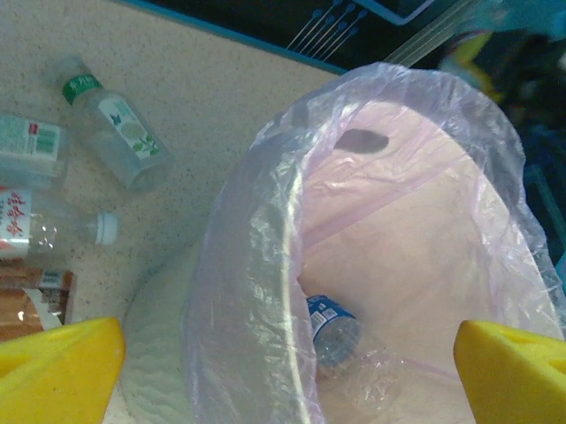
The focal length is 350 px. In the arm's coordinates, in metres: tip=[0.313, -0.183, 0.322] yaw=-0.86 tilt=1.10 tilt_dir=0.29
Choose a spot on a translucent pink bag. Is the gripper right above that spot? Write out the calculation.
Translucent pink bag: pixel (380, 192)
Spot straight below the gripper: (231, 346)
Error right in the image ~ 0.161 m
Error up in the image ~ 0.141 m
Image right, in the arm's axes = (cos(yaw), sin(yaw)) = (cos(-0.86), sin(-0.86)) = (0.652, -0.758)
Image up, in the arm's axes = (-sin(yaw), cos(yaw)) = (0.758, 0.652)
Move = error right * image right + error up * image up = 0.161 * (0.652, -0.758) + 0.141 * (0.758, 0.652) = (0.212, -0.030) m
Goal = tip + move = (0.313, -0.183) + (0.212, -0.030) = (0.525, -0.213) m
Length of the move = sqrt(0.212**2 + (-0.030)**2) = 0.214 m
Lined up (within 0.02 m)? 0.214 >= 0.02, so no
